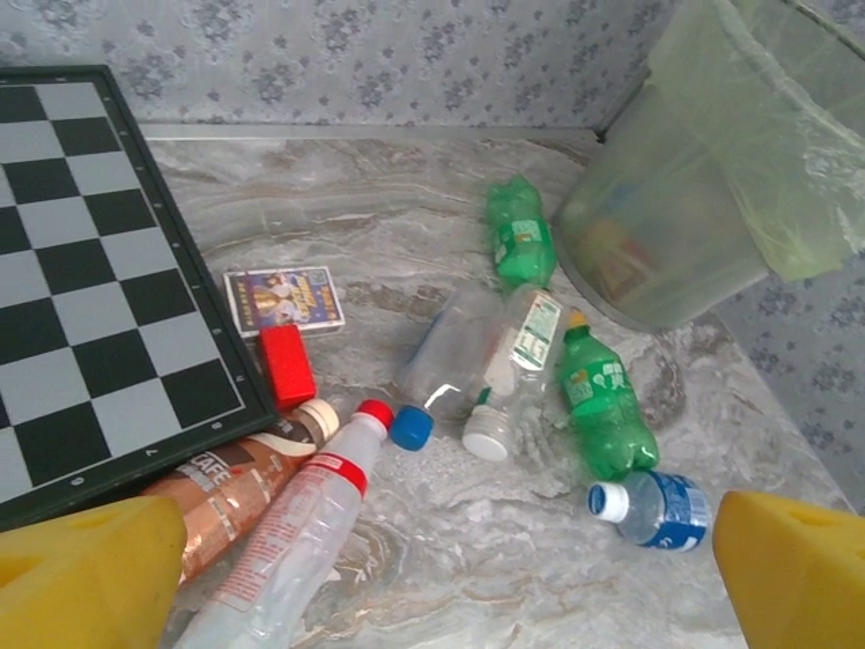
Horizontally speaking, is the brownish-orange bottle at pixel [223, 490] right of the tool tip? -> No
How far does the hand need to go straight ahead to be even with the green bottle at pixel [616, 442]? Measure in centimetres. -> 30.2 centimeters
How far is it, along the gripper's heading, from the fingertips to the red block? Measure in centimetres. -> 28.2 centimeters
How much more forward travel do the fingers need to be level with the checkerboard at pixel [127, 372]? Measure in centimetres. -> 22.1 centimeters
Tell me how much farther the gripper must advance to line up with the brownish-orange bottle at pixel [223, 490]. Measure in centimetres. -> 16.9 centimeters
Does the end effector have to travel left to line up with the green bottle at pixel [616, 442]? -> No
Tell me whether the checkerboard is left or right of the end effector. -> Left
